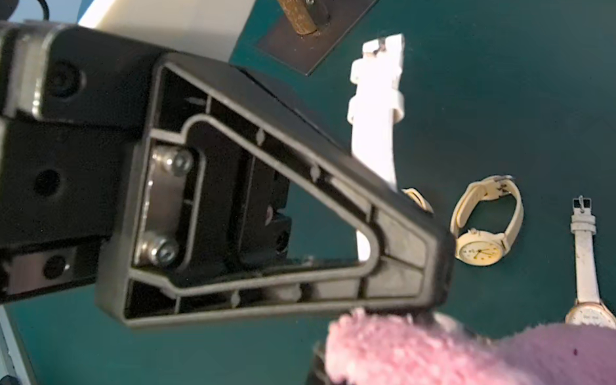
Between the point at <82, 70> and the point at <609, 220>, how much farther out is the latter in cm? around 20.7 cm
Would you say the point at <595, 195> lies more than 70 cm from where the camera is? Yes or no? no
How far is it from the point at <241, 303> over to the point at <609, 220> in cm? around 30.1 cm
